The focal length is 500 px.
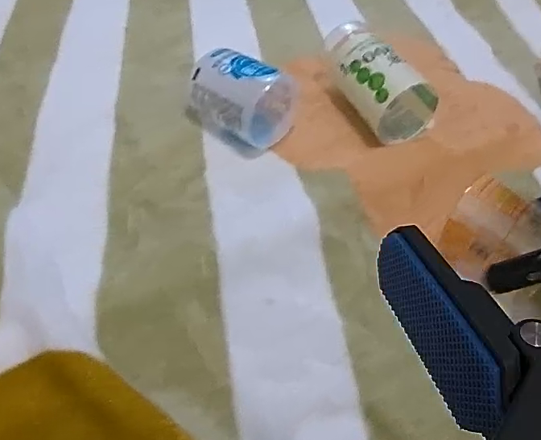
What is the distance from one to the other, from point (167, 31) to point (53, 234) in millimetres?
274

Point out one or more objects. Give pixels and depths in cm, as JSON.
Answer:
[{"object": "orange vitamin label", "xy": [496, 222], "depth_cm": 29.2}, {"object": "green-dotted label", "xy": [383, 93], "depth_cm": 36.9}, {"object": "blue label", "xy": [242, 99], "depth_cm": 35.1}]

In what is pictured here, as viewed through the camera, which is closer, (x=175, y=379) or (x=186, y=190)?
(x=175, y=379)

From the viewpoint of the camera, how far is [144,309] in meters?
0.273

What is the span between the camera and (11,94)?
38.5cm

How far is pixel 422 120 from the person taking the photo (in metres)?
0.401

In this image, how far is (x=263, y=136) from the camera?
0.377 metres

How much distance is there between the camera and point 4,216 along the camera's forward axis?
0.303 metres

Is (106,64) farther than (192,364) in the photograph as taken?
Yes

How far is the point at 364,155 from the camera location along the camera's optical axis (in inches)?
15.27

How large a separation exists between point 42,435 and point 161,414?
5.9 centimetres

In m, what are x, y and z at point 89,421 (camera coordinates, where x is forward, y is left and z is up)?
(0.218, 0.080, -0.103)

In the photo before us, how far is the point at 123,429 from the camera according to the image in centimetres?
21.7

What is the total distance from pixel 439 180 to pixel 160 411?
0.265 meters

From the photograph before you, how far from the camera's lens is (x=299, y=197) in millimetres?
349

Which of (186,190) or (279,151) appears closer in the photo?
(186,190)

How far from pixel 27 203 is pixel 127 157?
0.084 m

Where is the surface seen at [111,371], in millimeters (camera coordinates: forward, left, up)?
(232, 74, -79)
